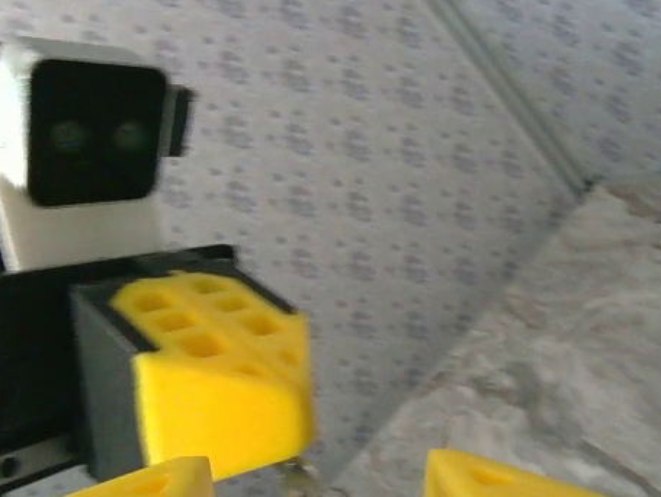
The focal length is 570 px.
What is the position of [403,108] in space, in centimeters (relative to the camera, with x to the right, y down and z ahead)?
(10.3, -20.0, 81.8)

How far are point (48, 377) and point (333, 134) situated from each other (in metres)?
0.680

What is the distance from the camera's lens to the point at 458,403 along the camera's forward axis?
701 millimetres

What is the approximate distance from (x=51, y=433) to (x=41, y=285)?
0.124 feet

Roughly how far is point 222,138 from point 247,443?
675mm

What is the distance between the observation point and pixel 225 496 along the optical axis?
0.763m

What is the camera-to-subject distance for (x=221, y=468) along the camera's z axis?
0.108m

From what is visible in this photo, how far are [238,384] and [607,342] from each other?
0.587m

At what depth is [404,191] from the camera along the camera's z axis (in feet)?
2.704

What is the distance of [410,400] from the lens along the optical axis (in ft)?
2.547

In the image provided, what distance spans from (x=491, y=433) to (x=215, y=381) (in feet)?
1.892

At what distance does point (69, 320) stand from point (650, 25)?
669 millimetres

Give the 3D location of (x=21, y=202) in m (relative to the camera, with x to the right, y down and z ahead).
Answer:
(-0.077, -0.011, 0.139)

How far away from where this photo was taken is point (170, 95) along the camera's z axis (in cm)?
15.9

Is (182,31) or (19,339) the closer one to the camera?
(19,339)

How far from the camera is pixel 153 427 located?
4.28 inches

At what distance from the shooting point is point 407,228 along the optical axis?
0.828 m

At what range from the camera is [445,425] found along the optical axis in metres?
0.687

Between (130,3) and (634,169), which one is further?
(634,169)

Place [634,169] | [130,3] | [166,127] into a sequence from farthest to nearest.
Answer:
[634,169] > [130,3] > [166,127]

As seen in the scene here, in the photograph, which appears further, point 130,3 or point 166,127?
point 130,3

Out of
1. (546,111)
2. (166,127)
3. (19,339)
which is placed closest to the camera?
(19,339)

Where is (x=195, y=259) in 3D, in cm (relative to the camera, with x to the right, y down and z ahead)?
(-3.9, 0.3, 16.2)
